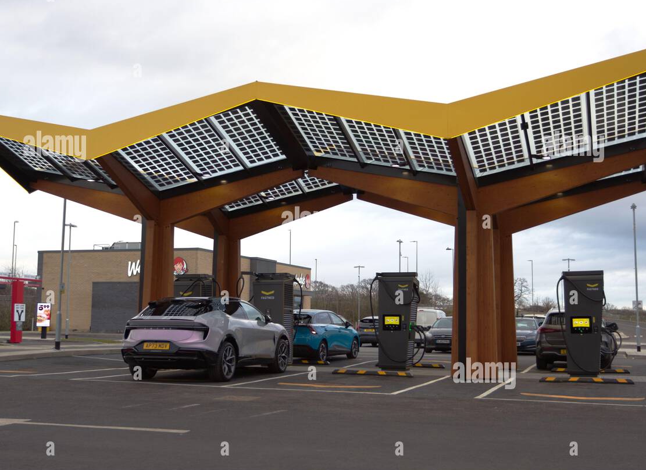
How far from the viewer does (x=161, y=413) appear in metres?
8.80

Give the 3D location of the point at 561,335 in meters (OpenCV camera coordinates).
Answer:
(5.81, 2.46, 16.77)

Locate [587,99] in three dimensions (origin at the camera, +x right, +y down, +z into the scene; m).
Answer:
(5.16, -2.65, 13.54)

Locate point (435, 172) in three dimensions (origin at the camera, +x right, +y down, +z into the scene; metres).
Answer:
(2.85, -1.59, 17.54)

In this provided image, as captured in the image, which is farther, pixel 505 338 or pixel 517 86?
pixel 505 338

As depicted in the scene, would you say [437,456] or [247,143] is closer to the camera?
[437,456]

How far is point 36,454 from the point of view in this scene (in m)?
5.91

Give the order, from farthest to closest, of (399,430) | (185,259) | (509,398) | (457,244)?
(185,259) → (457,244) → (509,398) → (399,430)

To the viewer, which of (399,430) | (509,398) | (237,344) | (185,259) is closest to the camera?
(399,430)

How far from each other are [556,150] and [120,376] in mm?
10983

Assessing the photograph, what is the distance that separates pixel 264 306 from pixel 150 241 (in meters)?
4.22

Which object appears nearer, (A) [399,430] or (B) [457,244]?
(A) [399,430]

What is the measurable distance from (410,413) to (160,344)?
5.11 metres

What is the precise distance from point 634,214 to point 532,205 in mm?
17001

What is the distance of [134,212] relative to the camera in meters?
20.0

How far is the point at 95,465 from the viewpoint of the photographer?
5481mm

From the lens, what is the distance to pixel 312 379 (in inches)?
558

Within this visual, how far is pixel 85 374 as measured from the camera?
14.4 m

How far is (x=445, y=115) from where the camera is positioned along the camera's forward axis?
43.4ft

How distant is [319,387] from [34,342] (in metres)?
22.1

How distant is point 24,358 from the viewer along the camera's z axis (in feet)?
56.8

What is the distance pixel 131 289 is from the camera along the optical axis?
157 feet

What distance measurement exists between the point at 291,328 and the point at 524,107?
8.79 meters
